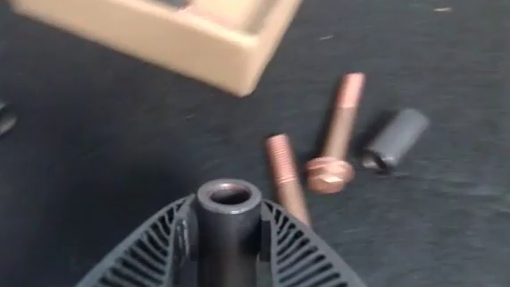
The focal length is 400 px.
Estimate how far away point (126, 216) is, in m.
0.199
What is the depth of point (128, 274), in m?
0.094
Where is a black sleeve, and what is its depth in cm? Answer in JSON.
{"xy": [227, 245], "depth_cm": 12.1}
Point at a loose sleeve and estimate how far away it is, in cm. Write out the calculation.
Location: (395, 138)
Opposite edges: (380, 129), (407, 151)
Size in pixels = sqrt((407 - 380)**2 + (151 - 129)**2) = 35 px
Actual size ~ 1.9 cm
Distance = focal length * actual size / size in pixels = 400 * 1.9 / 35 = 21.7 cm
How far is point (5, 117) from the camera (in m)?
0.221
